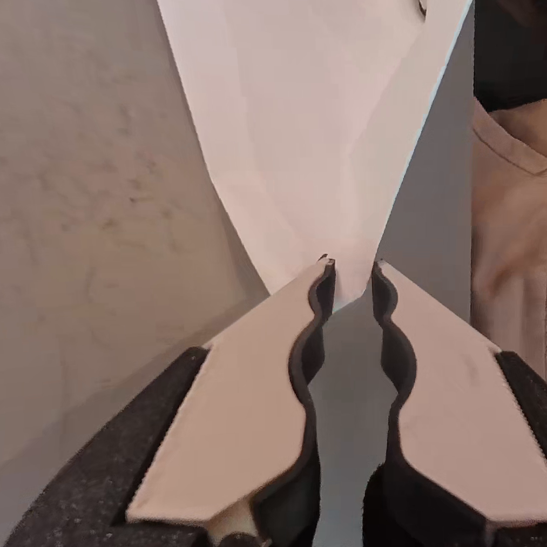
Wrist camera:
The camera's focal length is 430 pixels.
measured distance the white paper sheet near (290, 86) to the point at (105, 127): 0.075 m
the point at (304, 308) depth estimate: 0.111 m
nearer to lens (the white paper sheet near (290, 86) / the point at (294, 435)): The point at (294, 435)
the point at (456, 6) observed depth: 0.162 m
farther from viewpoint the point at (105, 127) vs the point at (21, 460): The point at (105, 127)
